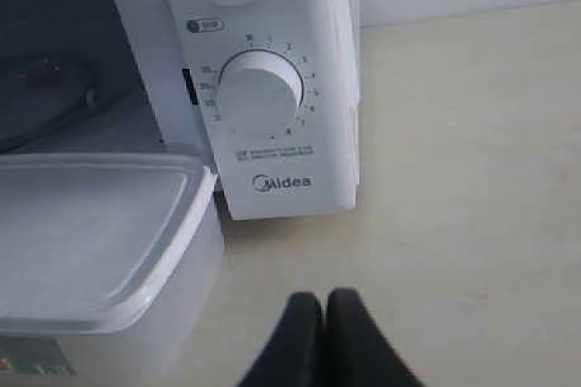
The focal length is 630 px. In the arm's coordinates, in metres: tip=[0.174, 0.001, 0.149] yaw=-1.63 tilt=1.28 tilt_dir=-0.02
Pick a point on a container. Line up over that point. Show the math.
Container: pixel (59, 259)
Spot straight below the gripper: below the picture
Offset right in the picture ≈ -0.147 m
Offset up in the picture ≈ 0.153 m
Picture right, in the arm's axes = (cos(yaw), sin(yaw)) = (cos(-1.63), sin(-1.63)) = (-0.059, -0.998)
Picture up, in the arm's axes = (-sin(yaw), cos(yaw)) = (0.998, -0.059)
Move = offset right × picture right + offset up × picture up = -0.147 × (-0.059, -0.998) + 0.153 × (0.998, -0.059) = (0.161, 0.138) m
Goal = tip + move = (0.174, 0.001) + (0.161, 0.138) = (0.335, 0.139) m
Length of the move = √(0.161² + 0.138²) = 0.212 m
Lined up before the move (within 0.02 m)? 0.212 ≥ 0.02, so no
